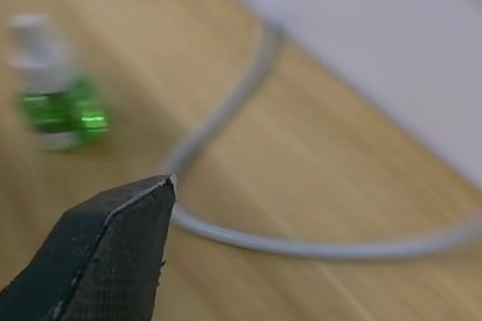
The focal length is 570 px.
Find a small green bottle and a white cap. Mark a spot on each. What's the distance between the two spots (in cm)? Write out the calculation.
Small green bottle: pixel (62, 106), depth ≈ 32.3 cm
White cap: pixel (43, 63), depth ≈ 31.5 cm
Difference across the image ≈ 2.5 cm
Depth difference = 32.3 - 31.5 = 0.8 cm
Straight-line distance = √(difference across the image² + depth difference²) = √(2.5² + 0.8²) = 2.6 cm
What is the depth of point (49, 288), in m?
0.06
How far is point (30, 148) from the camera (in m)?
0.31
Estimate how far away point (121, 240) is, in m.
0.08
